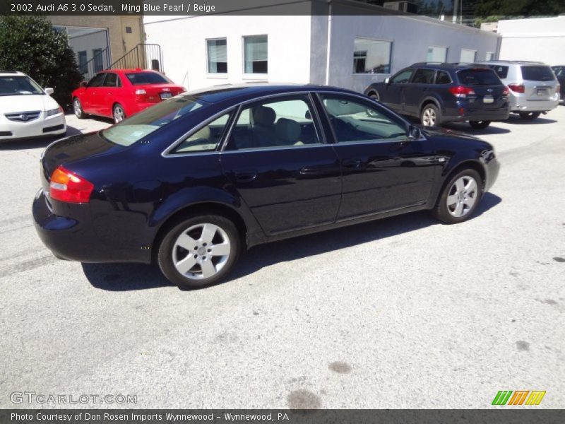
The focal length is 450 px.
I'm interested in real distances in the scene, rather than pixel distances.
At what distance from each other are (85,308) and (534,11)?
192 feet

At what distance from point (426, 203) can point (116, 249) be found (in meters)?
3.21

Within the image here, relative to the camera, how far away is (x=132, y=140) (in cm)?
361

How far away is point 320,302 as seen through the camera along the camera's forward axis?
349cm

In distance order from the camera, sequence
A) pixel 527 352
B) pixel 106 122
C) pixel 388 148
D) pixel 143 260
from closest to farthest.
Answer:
pixel 527 352, pixel 143 260, pixel 388 148, pixel 106 122

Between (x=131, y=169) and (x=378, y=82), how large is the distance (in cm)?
1241

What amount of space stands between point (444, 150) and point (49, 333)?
13.2ft

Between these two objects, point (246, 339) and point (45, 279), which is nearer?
point (246, 339)

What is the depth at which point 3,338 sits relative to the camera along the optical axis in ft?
9.94

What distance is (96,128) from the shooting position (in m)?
11.7

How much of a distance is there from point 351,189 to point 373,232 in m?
0.94

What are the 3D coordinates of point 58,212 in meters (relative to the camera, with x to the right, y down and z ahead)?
(-1.65, 0.00, 3.30)

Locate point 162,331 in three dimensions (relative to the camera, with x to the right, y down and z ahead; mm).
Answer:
(-841, 831, 3133)

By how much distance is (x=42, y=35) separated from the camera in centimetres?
1384

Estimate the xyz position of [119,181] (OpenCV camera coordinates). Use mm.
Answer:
(-1181, -222, 3242)

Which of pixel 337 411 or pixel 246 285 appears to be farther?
pixel 246 285

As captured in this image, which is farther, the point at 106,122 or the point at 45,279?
the point at 106,122

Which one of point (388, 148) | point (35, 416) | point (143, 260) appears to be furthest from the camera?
point (388, 148)

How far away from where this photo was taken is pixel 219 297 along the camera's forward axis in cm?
357

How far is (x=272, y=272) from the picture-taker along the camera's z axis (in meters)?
4.00

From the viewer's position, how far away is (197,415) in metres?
2.40

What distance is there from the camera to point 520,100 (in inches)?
527

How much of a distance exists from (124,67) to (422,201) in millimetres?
16934
